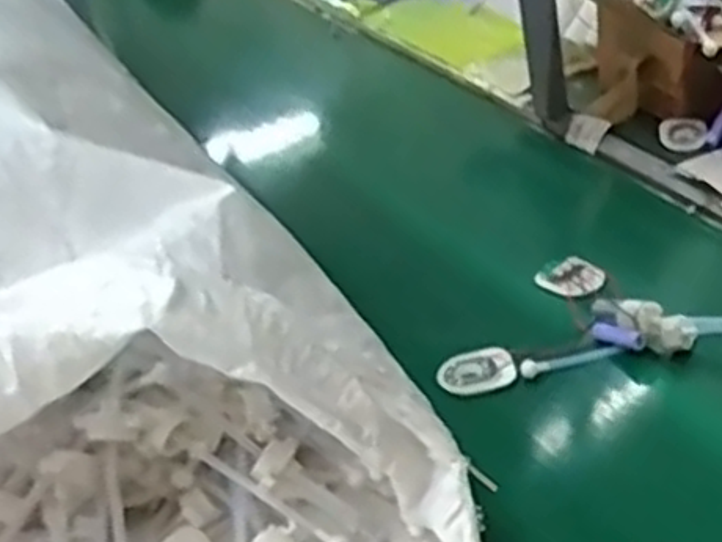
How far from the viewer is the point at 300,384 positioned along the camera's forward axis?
54.1 cm

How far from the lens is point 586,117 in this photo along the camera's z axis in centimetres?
117.3

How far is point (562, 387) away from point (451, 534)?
25.8 cm

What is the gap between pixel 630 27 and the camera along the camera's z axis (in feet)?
3.72

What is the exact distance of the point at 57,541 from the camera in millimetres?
666

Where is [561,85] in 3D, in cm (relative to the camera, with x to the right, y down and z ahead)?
(24.0, -22.2, 122.9)

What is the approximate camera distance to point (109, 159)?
2.197 ft

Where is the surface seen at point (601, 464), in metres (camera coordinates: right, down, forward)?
(0.195, 0.157, 0.808)

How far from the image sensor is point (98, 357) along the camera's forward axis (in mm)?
522

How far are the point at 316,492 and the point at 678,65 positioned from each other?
661mm

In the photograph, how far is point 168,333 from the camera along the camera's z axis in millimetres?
500

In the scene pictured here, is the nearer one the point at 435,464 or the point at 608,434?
the point at 435,464

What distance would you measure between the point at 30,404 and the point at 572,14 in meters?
0.95

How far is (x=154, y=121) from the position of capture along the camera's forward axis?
0.75 meters

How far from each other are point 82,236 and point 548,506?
15.60 inches

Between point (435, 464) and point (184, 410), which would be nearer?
point (435, 464)

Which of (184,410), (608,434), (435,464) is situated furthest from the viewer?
(608,434)

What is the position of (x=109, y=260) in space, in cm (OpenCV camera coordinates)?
(-11.7, -0.2, 56.0)

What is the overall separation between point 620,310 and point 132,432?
36.7 centimetres

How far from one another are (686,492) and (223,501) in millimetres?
367

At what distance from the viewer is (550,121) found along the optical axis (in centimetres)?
123.4

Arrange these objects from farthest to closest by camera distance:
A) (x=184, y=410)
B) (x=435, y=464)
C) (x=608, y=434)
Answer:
(x=608, y=434), (x=184, y=410), (x=435, y=464)
